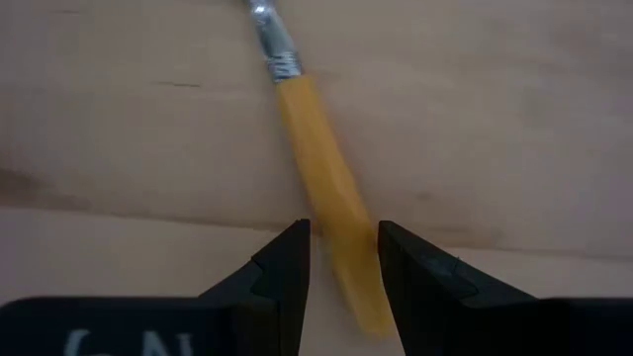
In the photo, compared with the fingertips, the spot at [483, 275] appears lower.
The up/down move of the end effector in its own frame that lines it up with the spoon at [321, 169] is 2.1 centimetres up.
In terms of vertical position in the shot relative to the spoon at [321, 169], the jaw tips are further down.
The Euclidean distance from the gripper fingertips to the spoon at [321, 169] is 2.5 centimetres.
